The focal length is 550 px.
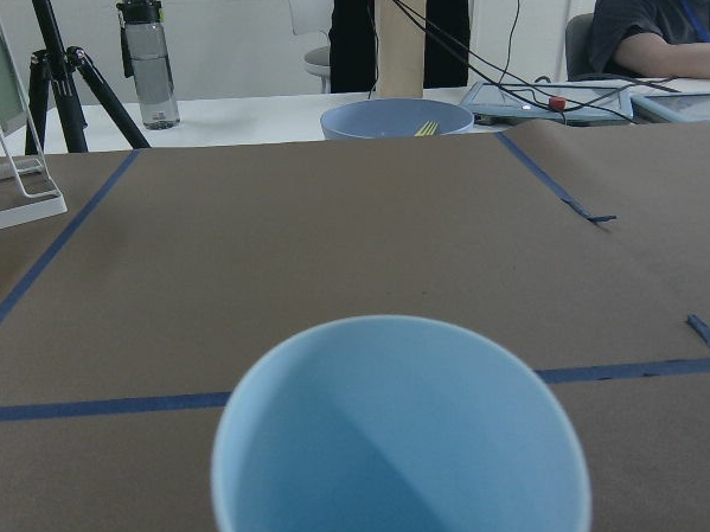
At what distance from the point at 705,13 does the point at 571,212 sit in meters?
1.32

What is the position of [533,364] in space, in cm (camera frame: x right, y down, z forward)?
(9.1, 5.0, 28.3)

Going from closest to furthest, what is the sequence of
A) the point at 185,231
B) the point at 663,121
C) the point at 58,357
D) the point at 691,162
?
the point at 58,357 → the point at 185,231 → the point at 691,162 → the point at 663,121

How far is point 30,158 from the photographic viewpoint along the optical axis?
56.5 cm

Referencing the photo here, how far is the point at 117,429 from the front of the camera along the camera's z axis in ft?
0.82

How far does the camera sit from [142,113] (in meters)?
1.02

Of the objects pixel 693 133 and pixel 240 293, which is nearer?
pixel 240 293

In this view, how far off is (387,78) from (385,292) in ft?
2.95

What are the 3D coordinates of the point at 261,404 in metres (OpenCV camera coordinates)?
(-0.026, 0.039, 0.155)

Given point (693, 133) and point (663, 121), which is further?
point (663, 121)

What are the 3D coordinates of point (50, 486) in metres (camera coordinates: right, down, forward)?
(-0.126, 0.091, 0.226)

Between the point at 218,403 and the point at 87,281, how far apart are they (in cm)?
16.1

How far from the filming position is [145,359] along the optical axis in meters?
0.29

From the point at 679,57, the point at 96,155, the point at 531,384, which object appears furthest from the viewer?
the point at 679,57

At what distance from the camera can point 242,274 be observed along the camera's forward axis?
0.37 m

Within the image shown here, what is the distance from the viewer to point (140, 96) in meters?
1.00

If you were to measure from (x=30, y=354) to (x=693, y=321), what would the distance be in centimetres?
36.9

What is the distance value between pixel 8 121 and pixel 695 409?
539 mm

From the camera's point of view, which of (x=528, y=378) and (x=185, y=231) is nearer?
(x=528, y=378)

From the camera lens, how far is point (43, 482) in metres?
0.23

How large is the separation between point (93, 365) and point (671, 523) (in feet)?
0.90

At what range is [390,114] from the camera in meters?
0.79

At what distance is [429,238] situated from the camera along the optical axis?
1.329ft
